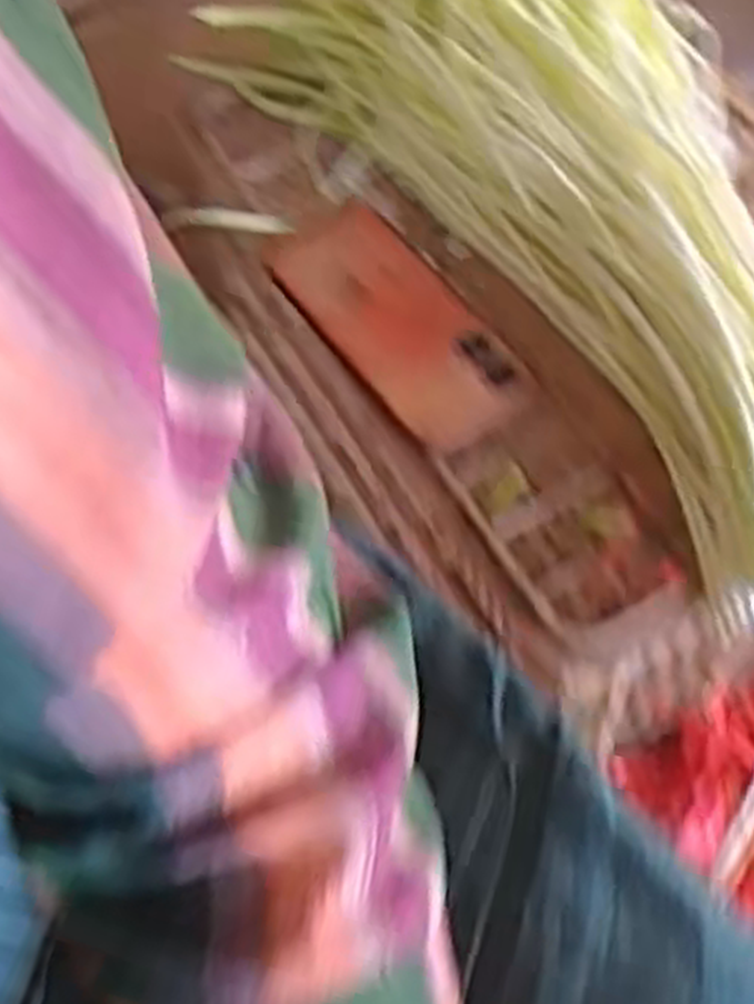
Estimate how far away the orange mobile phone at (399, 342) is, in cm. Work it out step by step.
Edge pixels: (306, 221), (497, 432)
Real span across the line of sight ≈ 15.8 cm
Span in the image = √((497 − 306)² + (432 − 221)²) = 285 px
Focal length ≈ 1120 px
Distance from the camera = focal length × real span / span in the image = 1120 × 15.8 / 285 = 62.1 cm
